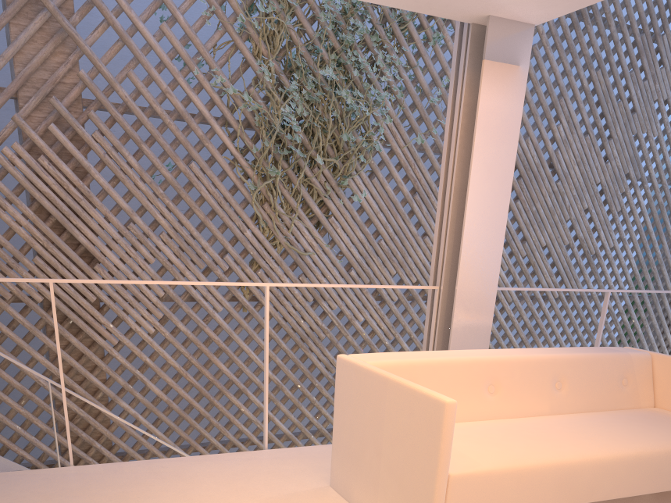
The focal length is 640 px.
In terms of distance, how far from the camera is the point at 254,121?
134 inches

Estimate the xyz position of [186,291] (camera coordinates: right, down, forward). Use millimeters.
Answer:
(-730, 187, 3306)

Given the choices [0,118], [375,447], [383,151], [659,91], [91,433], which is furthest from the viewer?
[659,91]

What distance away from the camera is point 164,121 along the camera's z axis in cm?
320

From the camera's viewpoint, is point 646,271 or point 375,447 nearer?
point 375,447

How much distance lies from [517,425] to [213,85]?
7.42 feet

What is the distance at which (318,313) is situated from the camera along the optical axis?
513cm

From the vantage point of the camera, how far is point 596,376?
1.80m

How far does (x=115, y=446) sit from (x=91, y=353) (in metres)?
0.49

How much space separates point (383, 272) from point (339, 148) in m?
0.67

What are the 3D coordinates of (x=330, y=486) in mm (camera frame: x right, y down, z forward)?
(-13, 587, 1616)

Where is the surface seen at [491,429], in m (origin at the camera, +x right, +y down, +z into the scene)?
(0.37, 0.39, 1.48)

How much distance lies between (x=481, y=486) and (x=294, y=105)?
2.51 metres

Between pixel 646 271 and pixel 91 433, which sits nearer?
pixel 91 433

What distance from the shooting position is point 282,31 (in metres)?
3.40

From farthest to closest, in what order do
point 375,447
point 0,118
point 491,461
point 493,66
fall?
point 0,118
point 493,66
point 375,447
point 491,461

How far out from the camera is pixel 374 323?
380 centimetres

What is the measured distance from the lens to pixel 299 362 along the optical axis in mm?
3565

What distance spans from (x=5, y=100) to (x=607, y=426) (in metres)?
2.59

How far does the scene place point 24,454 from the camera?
9.33ft

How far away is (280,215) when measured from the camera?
349cm

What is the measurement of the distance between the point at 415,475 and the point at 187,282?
873 millimetres
